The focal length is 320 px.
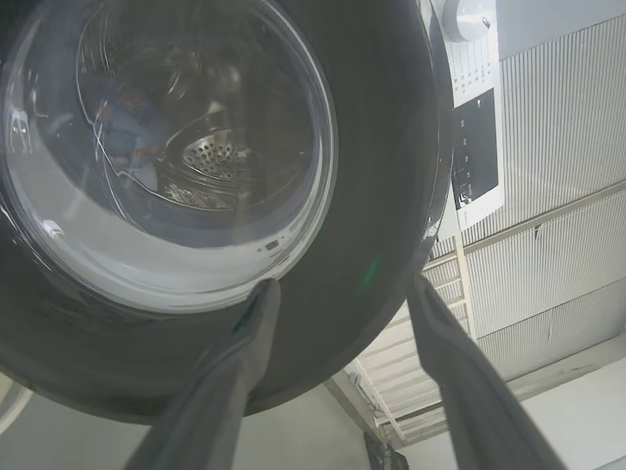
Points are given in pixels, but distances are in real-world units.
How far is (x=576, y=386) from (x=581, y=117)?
1732mm

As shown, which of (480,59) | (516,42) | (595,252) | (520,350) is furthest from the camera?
(520,350)

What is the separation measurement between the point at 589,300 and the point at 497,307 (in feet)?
2.019

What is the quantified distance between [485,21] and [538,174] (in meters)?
1.284

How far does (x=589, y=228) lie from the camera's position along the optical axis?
142.1cm

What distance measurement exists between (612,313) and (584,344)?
0.270m

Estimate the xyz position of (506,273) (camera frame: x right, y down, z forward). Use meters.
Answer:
(0.976, 0.199, 1.502)

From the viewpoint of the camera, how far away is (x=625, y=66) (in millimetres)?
1060

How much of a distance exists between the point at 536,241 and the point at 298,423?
1349 millimetres

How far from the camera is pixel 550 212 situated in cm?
136.7

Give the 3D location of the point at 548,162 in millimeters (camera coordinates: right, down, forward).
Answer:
(1020, -312, 1252)

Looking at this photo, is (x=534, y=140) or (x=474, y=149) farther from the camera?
(x=534, y=140)

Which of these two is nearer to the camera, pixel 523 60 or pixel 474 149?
pixel 474 149

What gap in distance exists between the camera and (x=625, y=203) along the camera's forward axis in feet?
4.502

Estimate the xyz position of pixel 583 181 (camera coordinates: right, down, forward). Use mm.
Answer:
(1243, -247, 1303)

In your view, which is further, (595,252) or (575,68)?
(595,252)

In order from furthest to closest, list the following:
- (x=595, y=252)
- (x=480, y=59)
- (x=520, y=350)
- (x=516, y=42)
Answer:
(x=520, y=350), (x=595, y=252), (x=516, y=42), (x=480, y=59)

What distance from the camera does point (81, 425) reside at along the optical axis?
0.550 m

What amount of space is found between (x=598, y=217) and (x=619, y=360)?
117.5 centimetres

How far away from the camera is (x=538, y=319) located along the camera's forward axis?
66.74 inches

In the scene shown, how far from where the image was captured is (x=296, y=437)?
47.05 inches

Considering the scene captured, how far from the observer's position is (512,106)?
45.45 inches

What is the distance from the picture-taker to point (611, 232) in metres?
1.446
